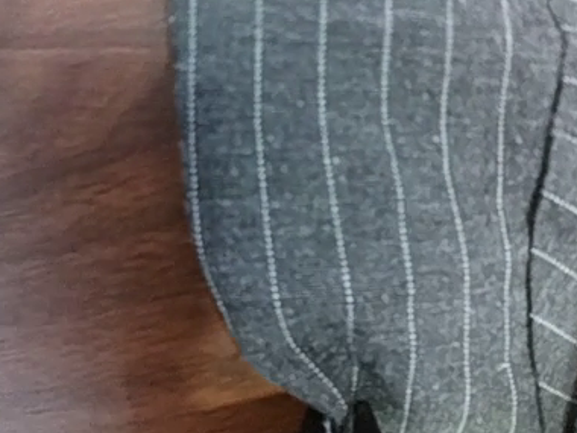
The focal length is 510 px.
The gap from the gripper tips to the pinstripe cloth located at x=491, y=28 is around 9 centimeters.
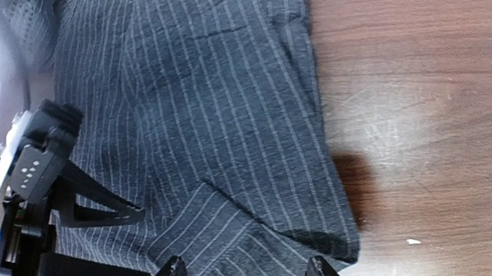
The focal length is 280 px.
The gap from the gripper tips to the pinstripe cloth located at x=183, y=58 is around 17 centimeters.
